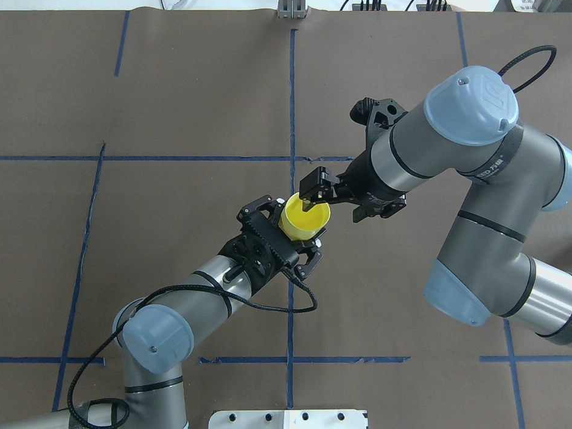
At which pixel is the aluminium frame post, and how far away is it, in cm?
(291, 4), 99.2 cm
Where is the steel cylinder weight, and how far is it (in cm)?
(545, 1), 107.6 cm
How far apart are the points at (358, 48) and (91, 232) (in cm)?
71.0
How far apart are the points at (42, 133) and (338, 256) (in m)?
0.68
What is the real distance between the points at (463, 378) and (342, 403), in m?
0.22
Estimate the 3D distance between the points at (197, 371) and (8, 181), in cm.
55.2
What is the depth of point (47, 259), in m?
0.82
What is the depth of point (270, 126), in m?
0.93
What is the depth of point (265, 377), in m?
0.74
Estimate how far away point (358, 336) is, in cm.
77.0
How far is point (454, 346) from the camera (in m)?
0.77
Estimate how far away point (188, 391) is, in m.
0.74
